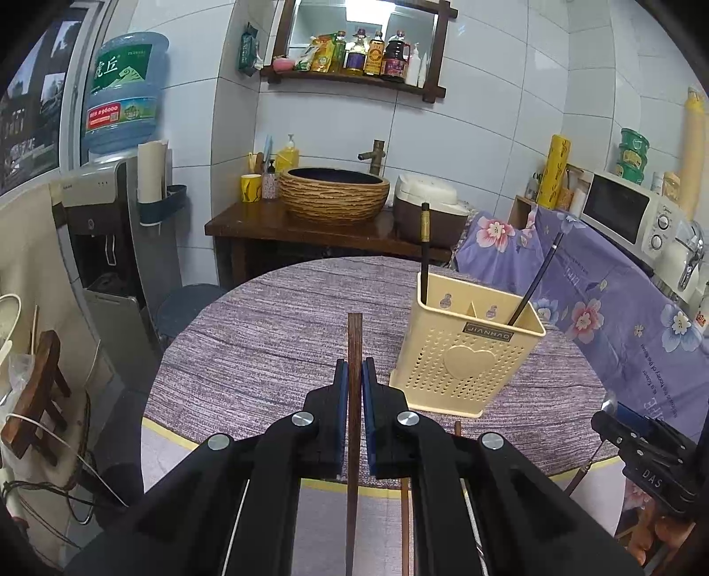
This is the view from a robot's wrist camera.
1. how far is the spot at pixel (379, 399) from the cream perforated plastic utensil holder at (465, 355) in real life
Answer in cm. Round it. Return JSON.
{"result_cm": 20}
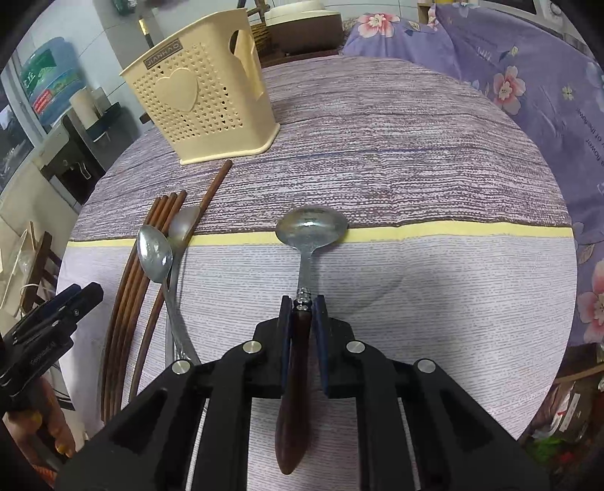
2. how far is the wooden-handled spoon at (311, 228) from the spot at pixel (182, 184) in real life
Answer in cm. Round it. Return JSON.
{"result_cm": 18}
